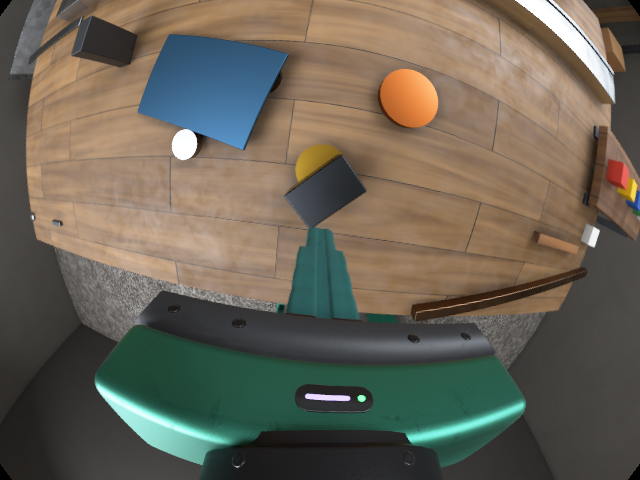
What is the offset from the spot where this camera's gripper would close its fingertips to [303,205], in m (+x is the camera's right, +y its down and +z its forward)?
(-0.017, -0.039, 0.052)

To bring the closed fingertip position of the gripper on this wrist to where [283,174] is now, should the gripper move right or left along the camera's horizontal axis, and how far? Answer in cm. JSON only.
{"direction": "left", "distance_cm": 4.9}

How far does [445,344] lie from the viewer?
0.069m

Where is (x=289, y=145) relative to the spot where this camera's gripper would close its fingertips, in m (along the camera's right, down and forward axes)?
(-0.040, -0.127, 0.088)

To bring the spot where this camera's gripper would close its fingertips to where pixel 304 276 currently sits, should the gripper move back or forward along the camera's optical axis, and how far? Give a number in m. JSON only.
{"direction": "back", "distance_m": 0.086}

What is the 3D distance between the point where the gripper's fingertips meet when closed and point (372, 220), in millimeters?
152

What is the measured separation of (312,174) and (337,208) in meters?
0.047

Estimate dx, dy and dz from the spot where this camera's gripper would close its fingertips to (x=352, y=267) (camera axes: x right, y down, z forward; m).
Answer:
(0.052, 0.042, 0.156)

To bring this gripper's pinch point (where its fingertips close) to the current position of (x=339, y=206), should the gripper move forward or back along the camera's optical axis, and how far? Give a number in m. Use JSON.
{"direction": "forward", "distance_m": 0.053}

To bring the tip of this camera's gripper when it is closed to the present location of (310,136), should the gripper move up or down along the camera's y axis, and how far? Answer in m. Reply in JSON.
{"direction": "up", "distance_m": 0.138}

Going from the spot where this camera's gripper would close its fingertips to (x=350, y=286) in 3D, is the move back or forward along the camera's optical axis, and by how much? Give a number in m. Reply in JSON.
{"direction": "back", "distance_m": 0.088}

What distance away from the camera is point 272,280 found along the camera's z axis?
0.373m

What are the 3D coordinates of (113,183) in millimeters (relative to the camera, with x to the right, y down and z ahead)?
(-379, -104, 305)

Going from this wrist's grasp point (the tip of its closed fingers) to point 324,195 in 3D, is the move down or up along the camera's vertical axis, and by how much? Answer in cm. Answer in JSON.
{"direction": "up", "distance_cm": 5.0}

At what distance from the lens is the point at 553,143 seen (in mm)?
271

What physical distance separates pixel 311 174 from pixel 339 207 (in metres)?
0.050

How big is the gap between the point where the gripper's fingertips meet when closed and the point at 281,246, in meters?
0.154

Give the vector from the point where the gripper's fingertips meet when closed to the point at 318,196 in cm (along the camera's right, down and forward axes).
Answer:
(-0.1, -4.9, 4.8)

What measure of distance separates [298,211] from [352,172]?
0.243 feet

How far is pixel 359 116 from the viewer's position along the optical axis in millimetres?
281
